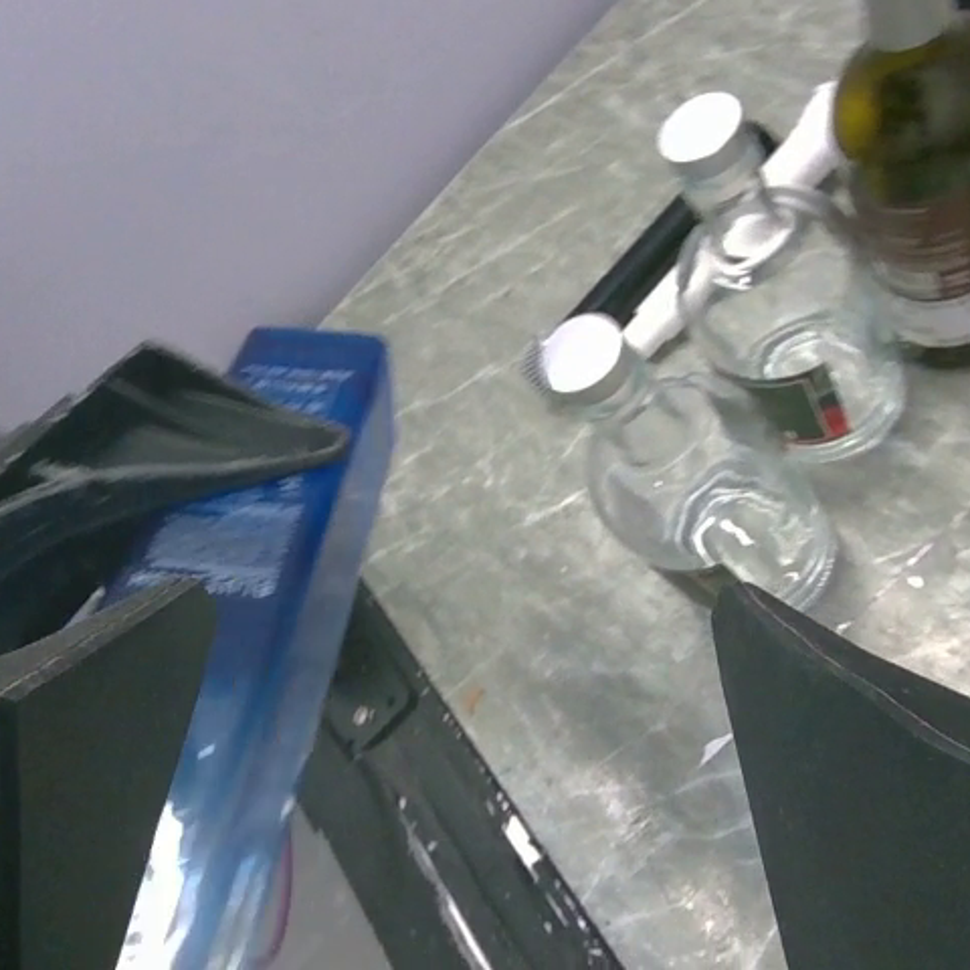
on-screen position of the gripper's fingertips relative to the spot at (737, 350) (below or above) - Below.
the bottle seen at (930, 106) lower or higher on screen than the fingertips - Higher.
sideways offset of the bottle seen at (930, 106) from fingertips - 17.7 cm to the right.
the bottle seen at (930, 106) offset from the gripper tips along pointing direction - 25.1 cm.
